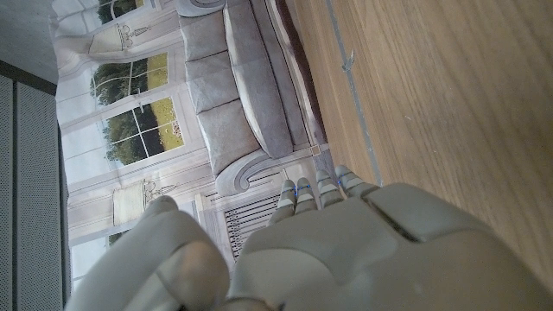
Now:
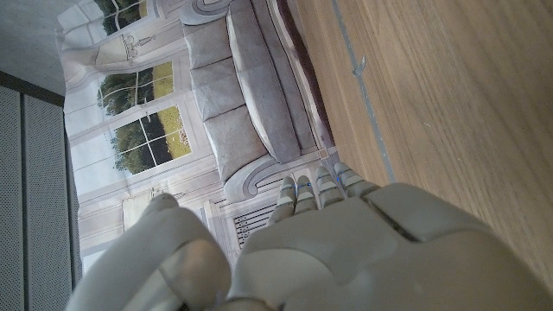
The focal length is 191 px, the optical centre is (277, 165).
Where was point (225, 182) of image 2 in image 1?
[216, 176]
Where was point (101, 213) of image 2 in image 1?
[91, 203]
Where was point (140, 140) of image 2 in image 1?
[132, 131]
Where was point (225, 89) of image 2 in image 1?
[219, 82]
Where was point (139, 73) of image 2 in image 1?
[133, 64]
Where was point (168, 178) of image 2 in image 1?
[159, 170]
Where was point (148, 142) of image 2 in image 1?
[140, 133]
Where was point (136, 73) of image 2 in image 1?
[130, 64]
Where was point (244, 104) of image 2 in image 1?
[238, 98]
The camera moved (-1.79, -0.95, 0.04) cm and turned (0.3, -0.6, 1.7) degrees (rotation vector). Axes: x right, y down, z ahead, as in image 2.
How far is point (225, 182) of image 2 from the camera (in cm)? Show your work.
In image 1: (216, 176)
Lens distortion: small
Corrected for the turn = (216, 176) rotated by (-0.3, 0.6, -1.7) degrees = (219, 179)
Shift in x = 219 - 225 = -6 px, too small to triangulate
Depth by eye: about 58.6 cm
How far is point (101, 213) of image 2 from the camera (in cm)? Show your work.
In image 1: (91, 203)
Lens distortion: small
Corrected for the turn = (91, 203) rotated by (-0.3, 0.6, -1.7) degrees = (96, 209)
Shift in x = 96 - 101 = -5 px, too small to triangulate
Depth by eye: about 62.0 cm
